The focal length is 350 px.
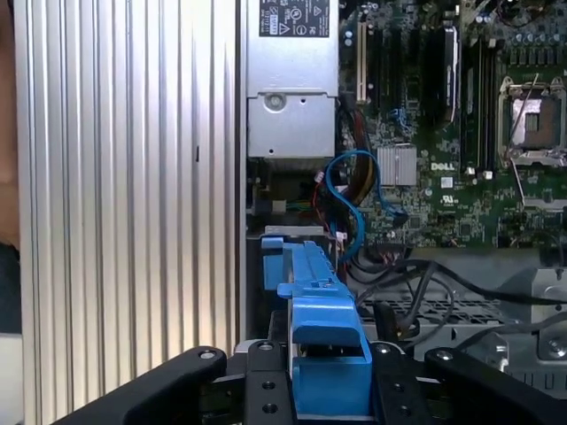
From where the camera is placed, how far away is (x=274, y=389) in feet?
0.292

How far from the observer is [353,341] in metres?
0.103

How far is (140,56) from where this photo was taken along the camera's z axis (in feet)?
1.374

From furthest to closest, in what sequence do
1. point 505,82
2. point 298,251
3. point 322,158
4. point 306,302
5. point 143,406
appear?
point 505,82, point 322,158, point 298,251, point 306,302, point 143,406

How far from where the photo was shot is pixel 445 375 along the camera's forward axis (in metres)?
0.105

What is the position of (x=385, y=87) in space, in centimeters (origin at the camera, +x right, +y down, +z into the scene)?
(11.3, -14.5, 38.9)

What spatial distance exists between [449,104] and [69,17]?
44.3 centimetres

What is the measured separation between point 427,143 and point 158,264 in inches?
13.66

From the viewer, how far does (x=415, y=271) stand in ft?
1.333

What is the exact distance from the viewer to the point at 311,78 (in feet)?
0.823

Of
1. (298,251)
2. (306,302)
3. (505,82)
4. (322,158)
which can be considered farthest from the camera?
(505,82)

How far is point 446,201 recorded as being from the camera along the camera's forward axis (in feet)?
1.297

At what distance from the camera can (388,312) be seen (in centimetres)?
20.7

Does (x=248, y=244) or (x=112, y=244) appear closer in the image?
(x=248, y=244)

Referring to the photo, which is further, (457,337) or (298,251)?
(457,337)

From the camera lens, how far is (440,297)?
16.13 inches

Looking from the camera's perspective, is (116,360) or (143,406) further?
(116,360)

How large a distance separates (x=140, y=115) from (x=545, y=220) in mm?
488

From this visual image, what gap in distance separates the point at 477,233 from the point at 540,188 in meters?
0.086

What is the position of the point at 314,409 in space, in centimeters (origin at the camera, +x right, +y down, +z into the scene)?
(0.8, 5.5, 9.9)

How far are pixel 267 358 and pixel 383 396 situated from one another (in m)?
0.035

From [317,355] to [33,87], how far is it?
1.613 ft

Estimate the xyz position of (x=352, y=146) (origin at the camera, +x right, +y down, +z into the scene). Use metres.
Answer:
(0.071, -0.074, 0.368)
